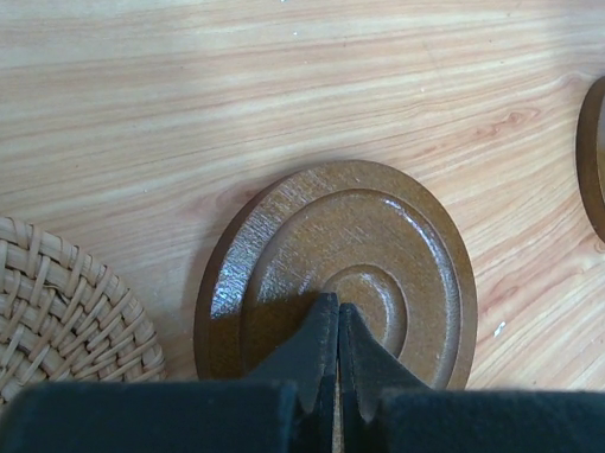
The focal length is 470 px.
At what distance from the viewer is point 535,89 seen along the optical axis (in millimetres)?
228

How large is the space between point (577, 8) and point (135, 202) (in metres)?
0.263

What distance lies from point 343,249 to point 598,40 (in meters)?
0.232

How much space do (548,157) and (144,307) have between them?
0.682 feet

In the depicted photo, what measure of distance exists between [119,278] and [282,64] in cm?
8.4

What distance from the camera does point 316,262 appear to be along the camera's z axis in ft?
0.470

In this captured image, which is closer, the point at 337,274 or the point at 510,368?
the point at 337,274

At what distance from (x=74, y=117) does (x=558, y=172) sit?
22.3 centimetres

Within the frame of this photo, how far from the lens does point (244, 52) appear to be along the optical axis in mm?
147

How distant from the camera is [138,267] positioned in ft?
0.416

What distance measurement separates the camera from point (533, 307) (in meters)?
0.219

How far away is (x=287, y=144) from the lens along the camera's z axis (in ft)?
0.500

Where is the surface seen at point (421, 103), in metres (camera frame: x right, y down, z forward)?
(0.048, -0.049, 0.185)

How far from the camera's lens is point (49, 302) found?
0.110m

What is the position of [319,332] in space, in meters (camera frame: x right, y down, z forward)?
(0.004, 0.025, 0.108)

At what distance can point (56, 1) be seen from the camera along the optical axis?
0.397ft

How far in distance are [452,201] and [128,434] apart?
17.9 centimetres

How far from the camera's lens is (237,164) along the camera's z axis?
0.143 metres

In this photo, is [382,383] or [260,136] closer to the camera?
[382,383]

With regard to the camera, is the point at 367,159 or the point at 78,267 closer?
the point at 78,267

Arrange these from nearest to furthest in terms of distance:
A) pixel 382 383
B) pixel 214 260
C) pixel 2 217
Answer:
pixel 382 383
pixel 2 217
pixel 214 260

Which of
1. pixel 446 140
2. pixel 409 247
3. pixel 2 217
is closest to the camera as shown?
pixel 2 217

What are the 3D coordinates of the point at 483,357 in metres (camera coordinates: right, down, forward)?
(0.081, 0.058, 0.198)
